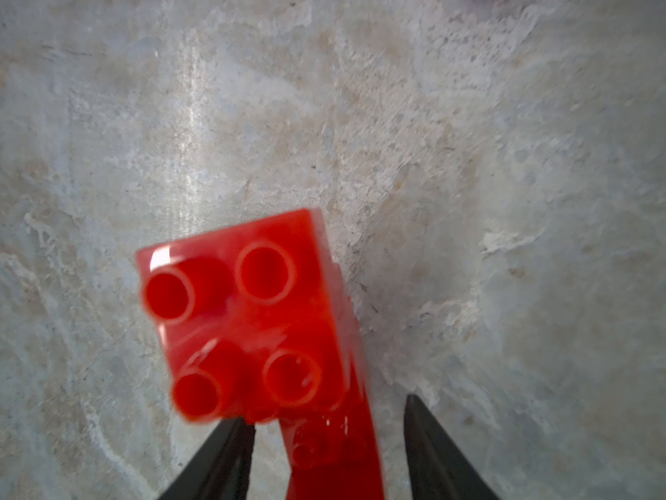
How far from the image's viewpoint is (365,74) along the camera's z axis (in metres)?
0.113

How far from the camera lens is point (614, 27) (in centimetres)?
10.5

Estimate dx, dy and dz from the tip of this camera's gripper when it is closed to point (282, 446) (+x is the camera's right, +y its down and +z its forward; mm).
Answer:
(-27, 41, 46)

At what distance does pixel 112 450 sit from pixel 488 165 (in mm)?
226

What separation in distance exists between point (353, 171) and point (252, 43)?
6.3 centimetres

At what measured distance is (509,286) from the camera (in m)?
0.122

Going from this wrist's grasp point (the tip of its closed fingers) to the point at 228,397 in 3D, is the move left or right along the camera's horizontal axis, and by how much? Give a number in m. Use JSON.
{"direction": "left", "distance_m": 0.021}

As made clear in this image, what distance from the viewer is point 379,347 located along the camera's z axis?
0.130m

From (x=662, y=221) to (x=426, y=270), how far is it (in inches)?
3.81

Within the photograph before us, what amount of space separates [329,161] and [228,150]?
4.4 cm

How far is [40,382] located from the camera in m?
0.145

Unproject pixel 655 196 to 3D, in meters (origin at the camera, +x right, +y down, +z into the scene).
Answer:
(0.131, -0.020, 0.113)

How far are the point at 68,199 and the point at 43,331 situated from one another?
65 mm

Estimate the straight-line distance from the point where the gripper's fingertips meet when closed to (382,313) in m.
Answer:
0.045

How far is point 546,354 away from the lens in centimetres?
12.6

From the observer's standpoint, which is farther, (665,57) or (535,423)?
(535,423)

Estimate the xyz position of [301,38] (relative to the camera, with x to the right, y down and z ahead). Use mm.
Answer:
(-13, -79, 113)

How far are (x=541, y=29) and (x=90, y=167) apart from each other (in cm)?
19.4

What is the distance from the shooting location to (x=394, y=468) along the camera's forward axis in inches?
5.47

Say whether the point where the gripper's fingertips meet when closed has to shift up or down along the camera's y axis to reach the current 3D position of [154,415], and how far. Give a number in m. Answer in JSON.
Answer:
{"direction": "down", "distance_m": 0.028}

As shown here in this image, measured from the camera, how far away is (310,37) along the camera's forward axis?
112 mm

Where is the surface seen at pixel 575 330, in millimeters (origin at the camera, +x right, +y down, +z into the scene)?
(107, 33, 123)

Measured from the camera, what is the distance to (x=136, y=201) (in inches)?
5.01

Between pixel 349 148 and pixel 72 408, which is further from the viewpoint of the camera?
pixel 72 408
